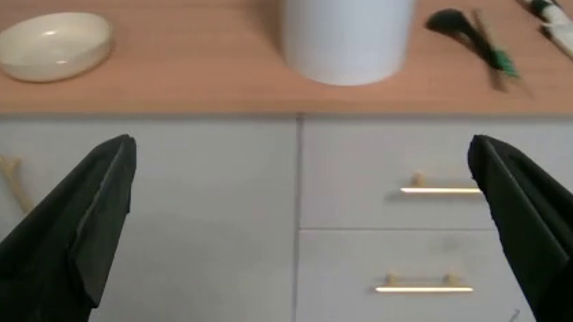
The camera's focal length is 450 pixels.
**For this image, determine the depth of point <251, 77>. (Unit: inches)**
It's 19.4 in away.

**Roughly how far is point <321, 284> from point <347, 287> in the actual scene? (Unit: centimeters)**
About 4.5 cm.

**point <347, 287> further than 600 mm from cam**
Yes.

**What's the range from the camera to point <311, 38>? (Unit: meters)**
I'd estimate 0.458 m.

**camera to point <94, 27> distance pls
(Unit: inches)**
Maybe 21.7 in.

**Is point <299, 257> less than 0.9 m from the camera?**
Yes.

